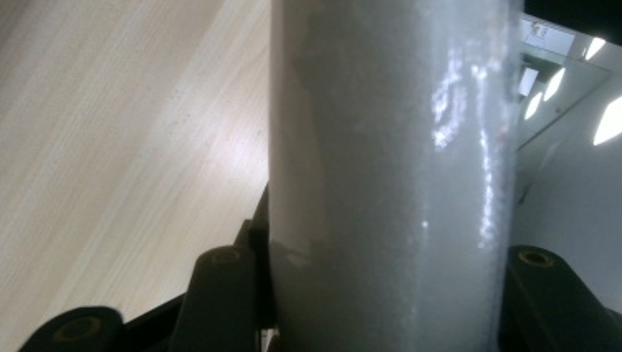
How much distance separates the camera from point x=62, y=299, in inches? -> 9.1 inches, roughly.
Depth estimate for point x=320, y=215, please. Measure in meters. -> Its depth is about 0.063 meters.
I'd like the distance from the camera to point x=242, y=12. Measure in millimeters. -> 263 millimeters, roughly.
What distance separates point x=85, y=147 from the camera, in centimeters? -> 19.8 centimeters, roughly.
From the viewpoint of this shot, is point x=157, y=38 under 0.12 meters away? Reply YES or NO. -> NO.
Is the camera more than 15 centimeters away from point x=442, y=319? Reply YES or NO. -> NO.
